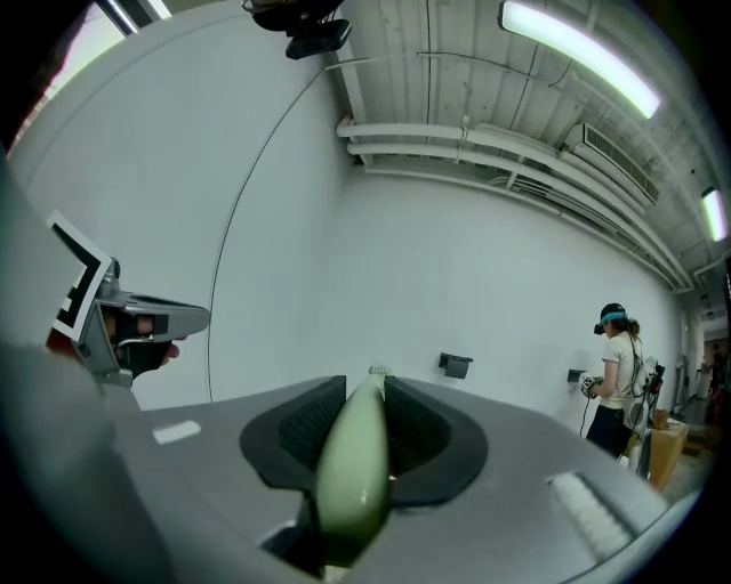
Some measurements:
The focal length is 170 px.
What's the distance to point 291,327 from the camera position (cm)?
116.7 centimetres
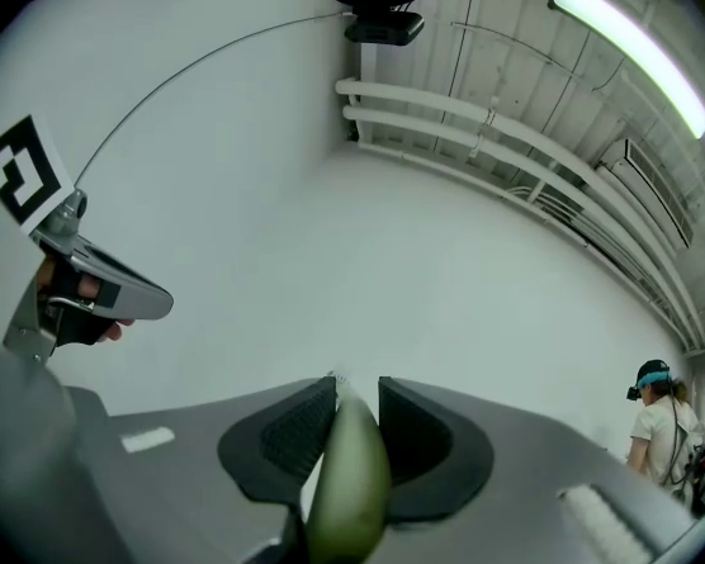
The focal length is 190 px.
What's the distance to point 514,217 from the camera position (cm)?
106.2 centimetres
